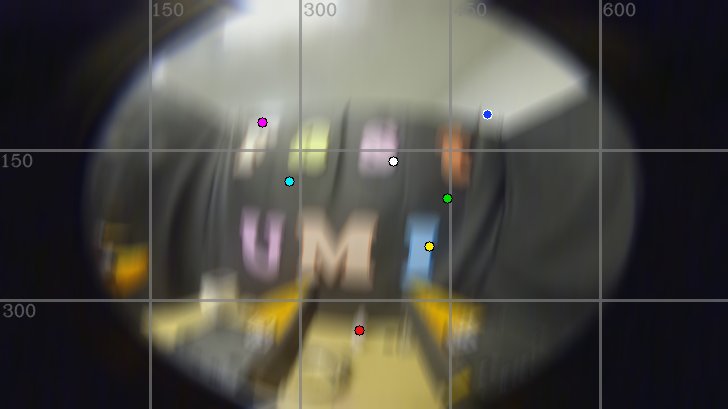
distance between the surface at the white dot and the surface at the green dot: 13 in
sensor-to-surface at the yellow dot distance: 32 in
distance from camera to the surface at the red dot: 23 in
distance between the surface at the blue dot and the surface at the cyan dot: 59 in
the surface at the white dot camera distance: 34 in
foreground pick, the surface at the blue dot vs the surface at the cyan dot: The surface at the cyan dot
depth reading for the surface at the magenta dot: 33 in
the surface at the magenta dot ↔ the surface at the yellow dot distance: 48 in
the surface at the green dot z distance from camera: 33 in
